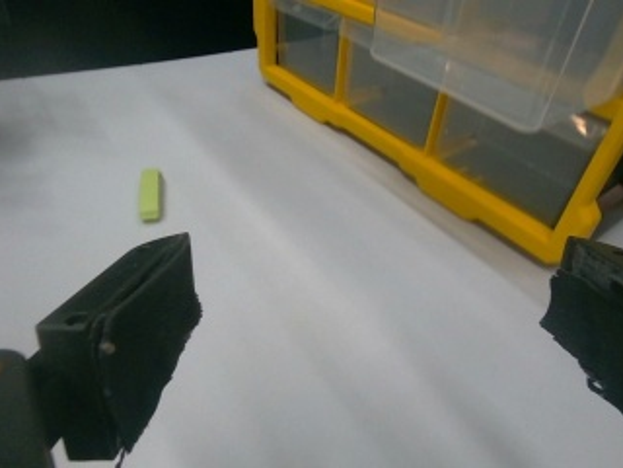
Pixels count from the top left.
The z-distance from the camera to pixel 542,78 is 17.3 cm.
The distance from the camera to pixel 232,433 is 19.6 cm.
The camera is separated from pixel 411,295 by 26.5 cm.
The estimated distance from pixel 232,433 to pixel 405,219 is 19.7 cm.
Judging by eye, pixel 78,301 is 7.1 cm from the camera.
From where the picture was taken, pixel 405,219 is about 32.3 cm away.
Between pixel 522,69 and pixel 304,344, the object deeper in the scene is pixel 304,344.
